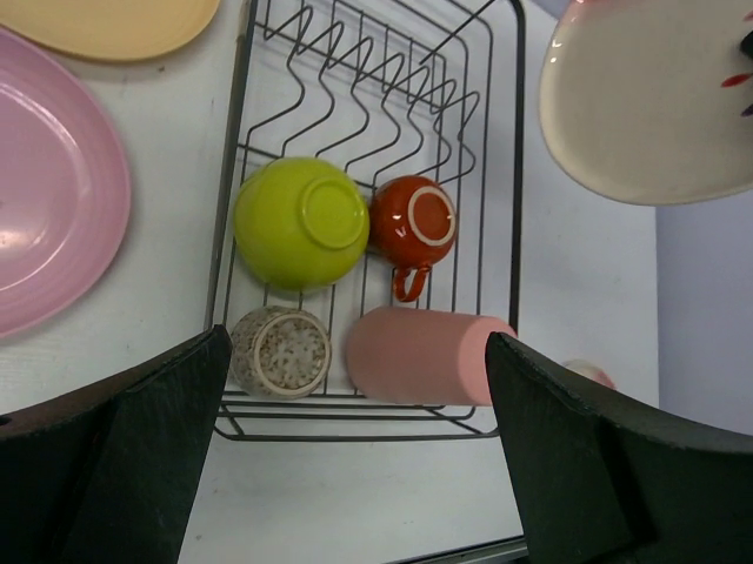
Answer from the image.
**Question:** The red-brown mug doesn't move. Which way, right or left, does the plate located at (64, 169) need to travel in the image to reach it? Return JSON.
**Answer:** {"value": "right"}

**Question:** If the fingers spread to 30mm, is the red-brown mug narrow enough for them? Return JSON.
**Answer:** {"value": false}

